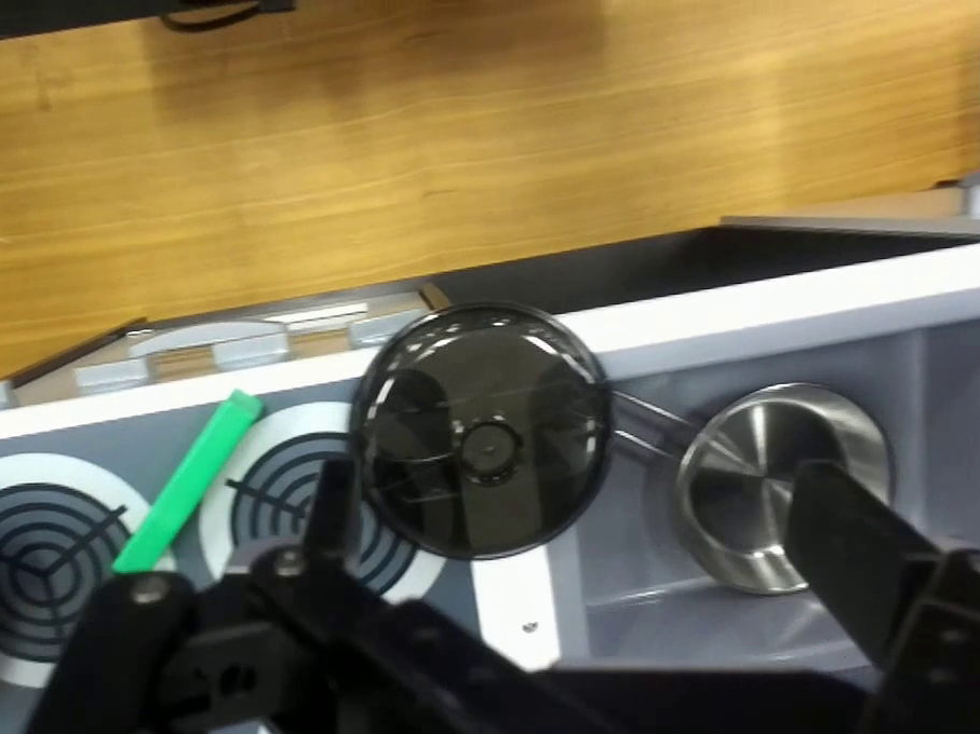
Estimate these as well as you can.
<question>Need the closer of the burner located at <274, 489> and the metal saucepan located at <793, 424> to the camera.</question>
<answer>the burner</answer>
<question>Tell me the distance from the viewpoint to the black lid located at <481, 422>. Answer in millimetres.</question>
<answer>348 millimetres</answer>
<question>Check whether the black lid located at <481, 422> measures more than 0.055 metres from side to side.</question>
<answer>yes</answer>
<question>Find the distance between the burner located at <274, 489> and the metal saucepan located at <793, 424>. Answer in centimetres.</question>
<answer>28.7 centimetres</answer>
